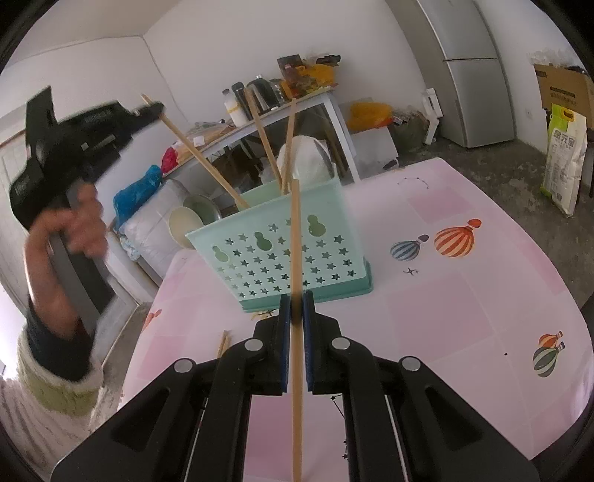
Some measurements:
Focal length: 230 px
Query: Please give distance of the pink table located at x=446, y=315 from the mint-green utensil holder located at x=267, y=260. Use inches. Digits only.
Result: 7.9
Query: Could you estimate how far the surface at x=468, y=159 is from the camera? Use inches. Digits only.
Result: 48.7
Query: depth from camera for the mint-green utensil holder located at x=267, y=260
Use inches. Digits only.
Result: 9.9
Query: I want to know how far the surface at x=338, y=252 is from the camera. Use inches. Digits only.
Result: 9.1
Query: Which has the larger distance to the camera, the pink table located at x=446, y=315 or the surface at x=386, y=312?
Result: surface at x=386, y=312
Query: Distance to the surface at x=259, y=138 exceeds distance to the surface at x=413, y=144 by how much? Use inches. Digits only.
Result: 11.1
